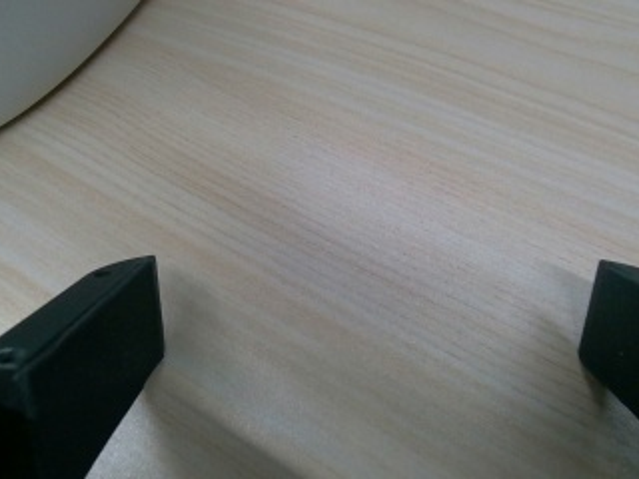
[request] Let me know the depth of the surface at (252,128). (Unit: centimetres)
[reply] Estimated at 12.5 cm.
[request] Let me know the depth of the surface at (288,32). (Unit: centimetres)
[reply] Estimated at 14.3 cm.
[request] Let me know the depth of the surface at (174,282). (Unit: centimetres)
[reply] Estimated at 10.4 cm.
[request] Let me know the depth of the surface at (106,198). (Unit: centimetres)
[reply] Estimated at 11.5 cm.
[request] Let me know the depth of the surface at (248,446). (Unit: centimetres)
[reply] Estimated at 8.8 cm.
